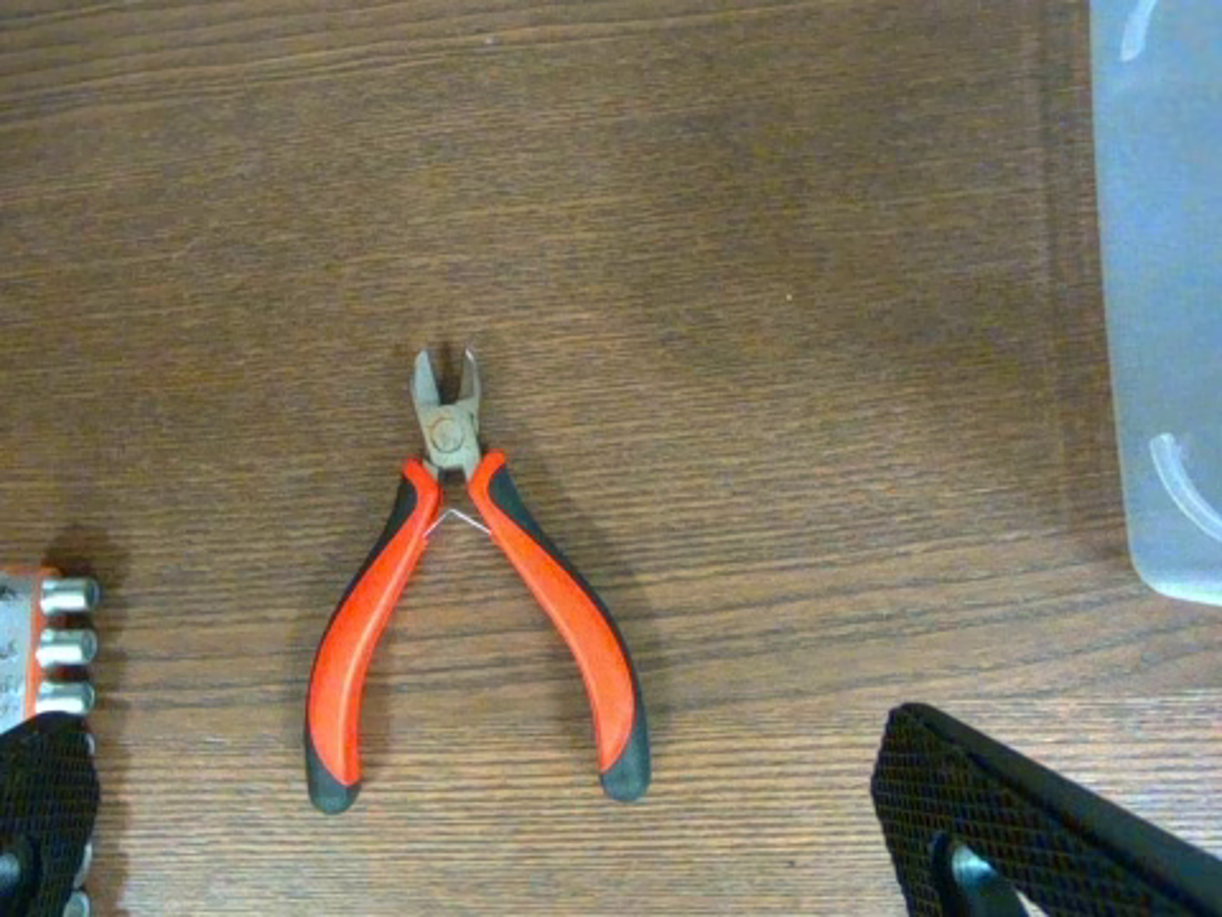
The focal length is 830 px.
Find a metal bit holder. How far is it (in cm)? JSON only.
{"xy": [44, 602], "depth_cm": 19.8}
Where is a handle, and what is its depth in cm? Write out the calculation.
Location: (581, 620)
Opposite edges: (494, 452), (646, 786)
Size in pixels = √((646 − 494)² + (786 − 452)²) = 367 px
True size ≈ 8.0 cm
Distance = focal length × true size / size in pixels = 830 × 8.0 / 367 = 18.1 cm
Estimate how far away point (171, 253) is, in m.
0.22
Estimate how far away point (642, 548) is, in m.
0.19
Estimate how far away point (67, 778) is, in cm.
9.0
